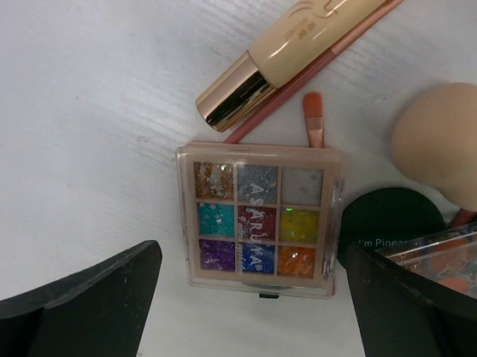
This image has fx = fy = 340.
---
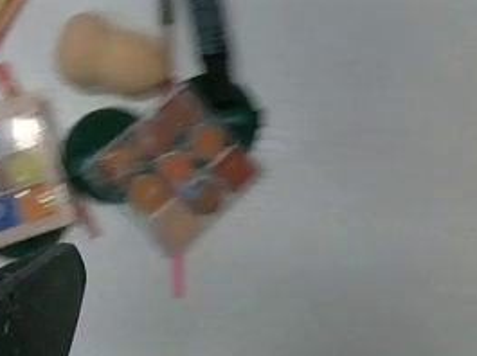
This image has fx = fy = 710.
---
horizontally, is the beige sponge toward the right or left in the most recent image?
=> Left.
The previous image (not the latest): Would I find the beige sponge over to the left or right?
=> Right.
